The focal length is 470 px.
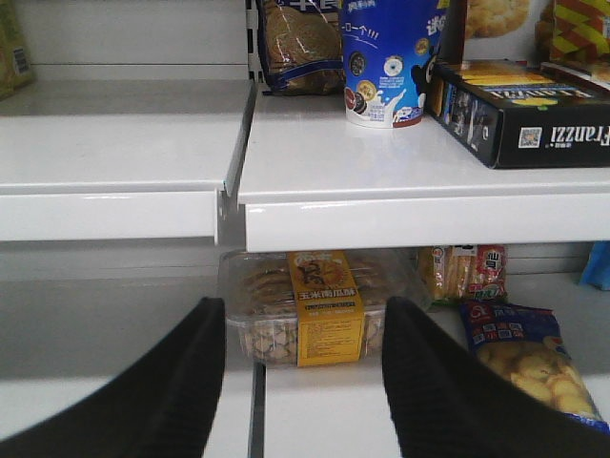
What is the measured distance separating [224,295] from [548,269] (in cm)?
49.7

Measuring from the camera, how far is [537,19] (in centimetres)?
50.7

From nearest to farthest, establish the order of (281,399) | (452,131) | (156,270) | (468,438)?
(468,438), (452,131), (281,399), (156,270)

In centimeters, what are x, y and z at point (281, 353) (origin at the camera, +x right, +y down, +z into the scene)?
(-2.7, 15.8, 53.7)

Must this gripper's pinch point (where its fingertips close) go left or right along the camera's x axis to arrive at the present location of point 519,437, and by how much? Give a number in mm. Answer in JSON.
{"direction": "right", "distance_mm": 28}

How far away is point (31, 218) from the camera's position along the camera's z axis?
0.287 m

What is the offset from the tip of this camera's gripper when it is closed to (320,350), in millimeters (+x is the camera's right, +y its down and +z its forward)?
(17, 122, 407)

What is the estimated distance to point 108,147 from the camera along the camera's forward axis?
35.3 cm

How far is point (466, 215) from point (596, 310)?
1.608 feet

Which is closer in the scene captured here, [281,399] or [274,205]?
[274,205]

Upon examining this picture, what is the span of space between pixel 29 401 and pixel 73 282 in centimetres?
22.5

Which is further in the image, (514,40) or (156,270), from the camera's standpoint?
(156,270)

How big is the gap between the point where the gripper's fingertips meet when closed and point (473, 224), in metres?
0.185

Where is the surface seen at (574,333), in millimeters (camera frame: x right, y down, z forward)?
(338, 150, 600)

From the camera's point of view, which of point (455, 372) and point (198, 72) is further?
point (198, 72)

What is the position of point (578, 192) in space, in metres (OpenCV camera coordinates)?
(0.160, -0.013, 0.279)

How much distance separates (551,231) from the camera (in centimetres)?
27.9

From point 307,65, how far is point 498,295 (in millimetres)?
394

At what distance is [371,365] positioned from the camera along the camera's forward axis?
21.75 inches

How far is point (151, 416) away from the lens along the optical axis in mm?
68

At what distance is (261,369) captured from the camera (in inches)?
22.01

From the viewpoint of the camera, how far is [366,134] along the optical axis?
1.249 feet

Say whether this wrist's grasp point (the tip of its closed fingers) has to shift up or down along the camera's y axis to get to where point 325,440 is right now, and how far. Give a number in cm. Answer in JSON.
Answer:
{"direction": "down", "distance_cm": 19.1}

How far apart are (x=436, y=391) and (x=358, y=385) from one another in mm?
473

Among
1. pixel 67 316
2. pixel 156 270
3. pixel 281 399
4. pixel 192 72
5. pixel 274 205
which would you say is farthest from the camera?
pixel 156 270

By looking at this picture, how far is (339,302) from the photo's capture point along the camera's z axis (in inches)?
20.05

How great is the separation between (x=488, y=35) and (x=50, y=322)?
0.643 m
